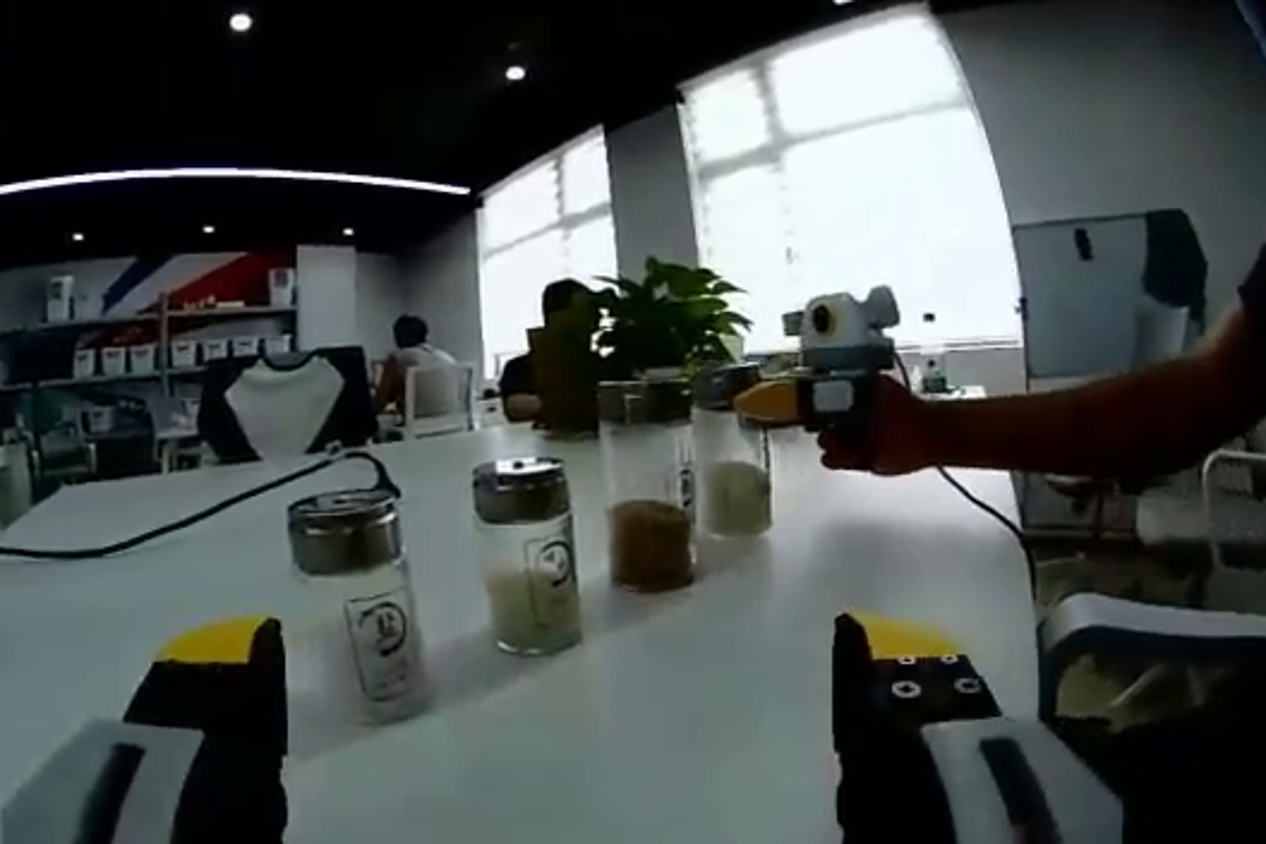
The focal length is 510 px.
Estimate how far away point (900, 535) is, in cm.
29.3
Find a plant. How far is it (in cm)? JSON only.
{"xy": [667, 320], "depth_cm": 98.8}
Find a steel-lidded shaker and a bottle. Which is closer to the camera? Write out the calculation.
Steel-lidded shaker: pixel (730, 442), depth ≈ 32.8 cm
Bottle: pixel (523, 507), depth ≈ 21.1 cm
Comparison: 21.1 < 32.8
Closer to the camera: bottle
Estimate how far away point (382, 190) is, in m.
4.48
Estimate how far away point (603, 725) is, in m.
0.16
